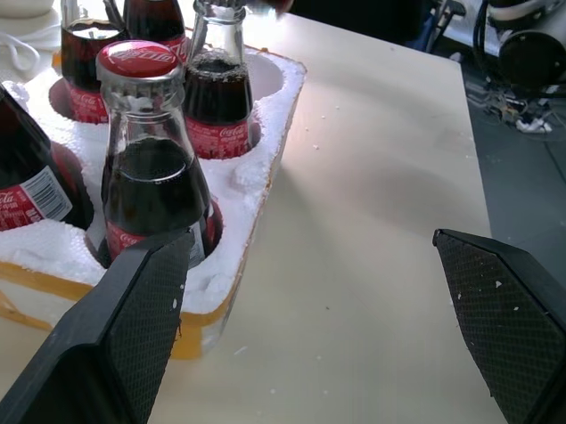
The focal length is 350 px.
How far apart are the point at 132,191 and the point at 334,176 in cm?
25.1

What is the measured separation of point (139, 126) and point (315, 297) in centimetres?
18.6

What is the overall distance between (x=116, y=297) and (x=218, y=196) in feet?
0.442

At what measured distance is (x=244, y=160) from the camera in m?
0.221

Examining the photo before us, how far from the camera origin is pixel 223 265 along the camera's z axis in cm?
16.5

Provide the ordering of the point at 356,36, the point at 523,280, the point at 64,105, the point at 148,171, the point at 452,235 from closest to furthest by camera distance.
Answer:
the point at 523,280 → the point at 452,235 → the point at 148,171 → the point at 64,105 → the point at 356,36

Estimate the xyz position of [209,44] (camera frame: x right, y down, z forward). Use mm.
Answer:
(-43, -99, 205)

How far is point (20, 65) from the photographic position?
38.4 centimetres

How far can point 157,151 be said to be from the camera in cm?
13.4

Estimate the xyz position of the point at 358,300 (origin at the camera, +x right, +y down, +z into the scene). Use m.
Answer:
(0.059, 0.069, 0.273)

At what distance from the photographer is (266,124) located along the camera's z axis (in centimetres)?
24.9

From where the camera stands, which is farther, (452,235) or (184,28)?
(184,28)

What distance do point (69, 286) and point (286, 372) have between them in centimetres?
14.1

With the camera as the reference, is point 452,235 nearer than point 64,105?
Yes

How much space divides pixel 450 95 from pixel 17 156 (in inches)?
22.85

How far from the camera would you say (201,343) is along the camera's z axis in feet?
0.637

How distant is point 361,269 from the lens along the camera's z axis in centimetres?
29.3

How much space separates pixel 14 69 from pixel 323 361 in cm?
43.4

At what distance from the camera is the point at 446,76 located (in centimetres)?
60.7

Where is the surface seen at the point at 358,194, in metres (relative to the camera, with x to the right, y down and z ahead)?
(0.076, -0.018, 0.353)

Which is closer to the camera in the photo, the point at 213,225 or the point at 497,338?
the point at 497,338

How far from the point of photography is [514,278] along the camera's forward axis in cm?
6.8

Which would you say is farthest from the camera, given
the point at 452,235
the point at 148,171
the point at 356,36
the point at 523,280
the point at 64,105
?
the point at 356,36
